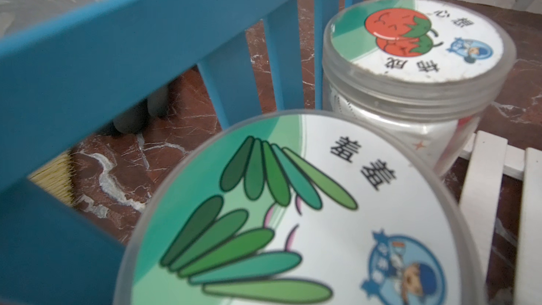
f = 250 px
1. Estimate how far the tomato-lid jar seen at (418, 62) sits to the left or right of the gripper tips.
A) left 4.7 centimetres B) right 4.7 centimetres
B)
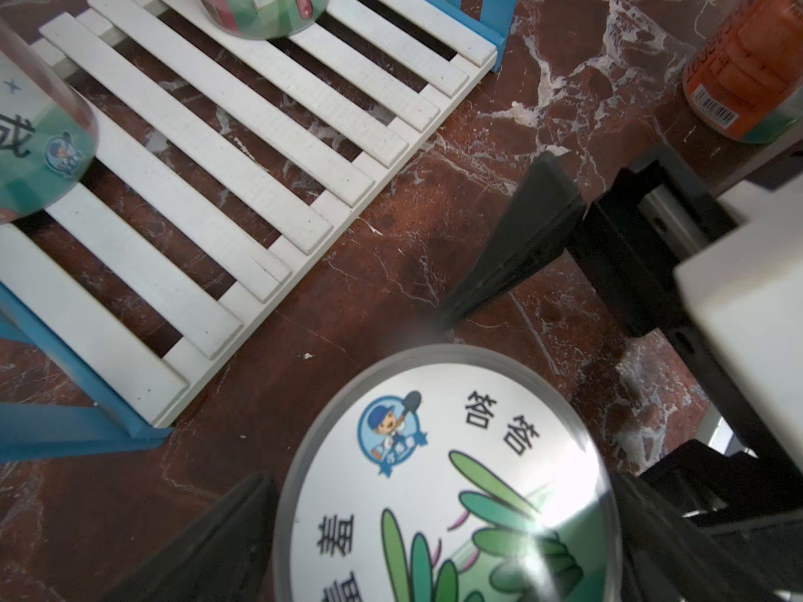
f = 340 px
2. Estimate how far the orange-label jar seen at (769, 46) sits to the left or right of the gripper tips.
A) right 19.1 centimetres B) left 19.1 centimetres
A)
